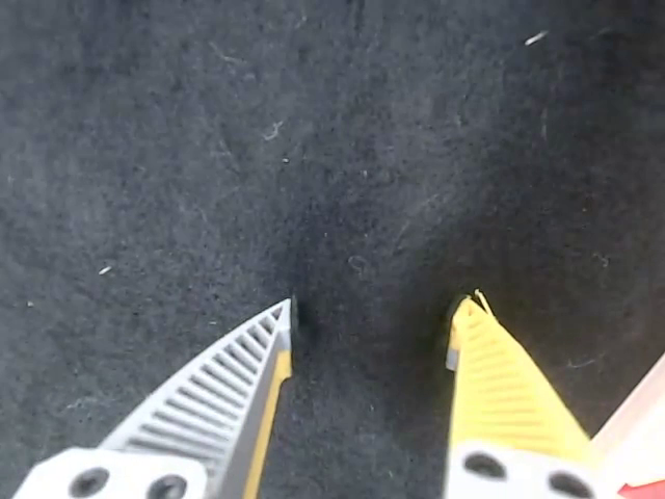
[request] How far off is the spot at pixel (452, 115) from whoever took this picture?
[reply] 4.7 inches, roughly.
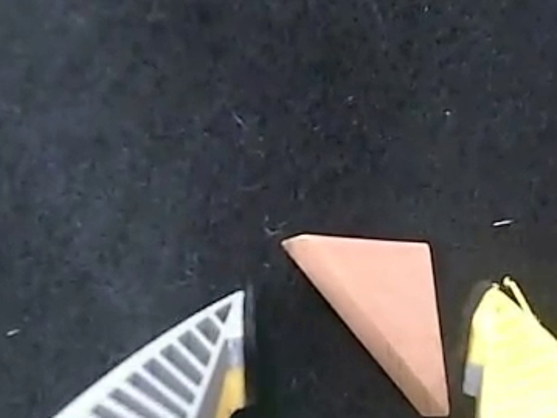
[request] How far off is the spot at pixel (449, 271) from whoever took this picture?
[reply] 6.3 inches, roughly.
